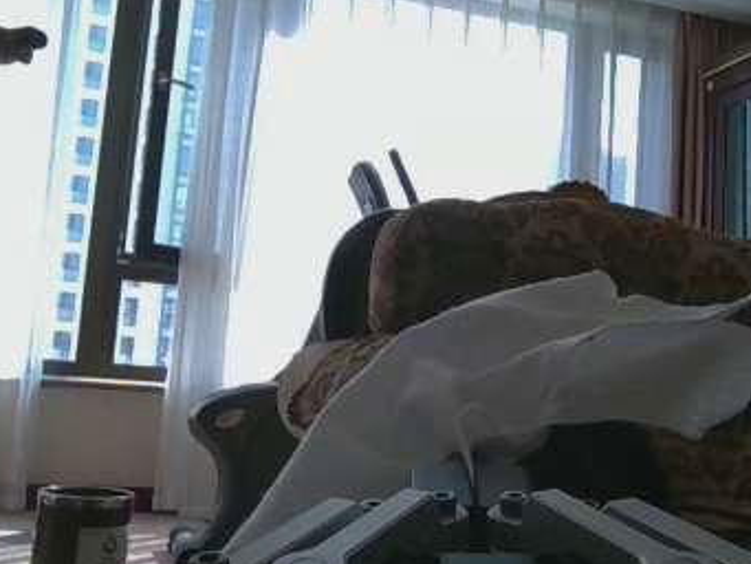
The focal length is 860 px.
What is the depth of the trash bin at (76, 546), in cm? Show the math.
Physical size ≈ 20.9 cm
Opposite edges: (34, 541), (126, 552)
Size in pixels = √((126 − 34)² + (552 − 541)²) = 93 px
Depth = focal length × physical size ÷ size in pixels = 860 × 20.9 ÷ 93 = 193.3 cm
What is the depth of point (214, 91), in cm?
327.6
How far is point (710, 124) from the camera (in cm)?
379.3
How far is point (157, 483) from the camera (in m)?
3.097
